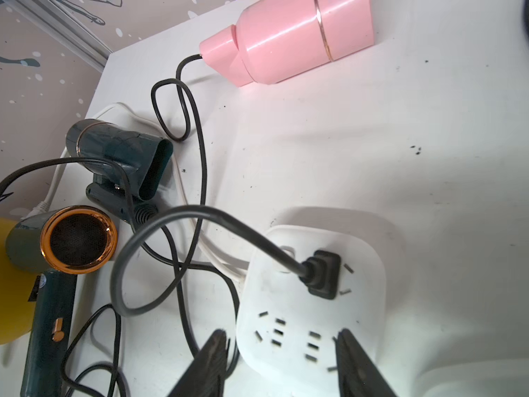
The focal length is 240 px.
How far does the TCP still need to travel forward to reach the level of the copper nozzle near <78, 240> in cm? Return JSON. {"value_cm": 17}
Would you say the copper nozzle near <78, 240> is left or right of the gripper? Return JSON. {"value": "left"}
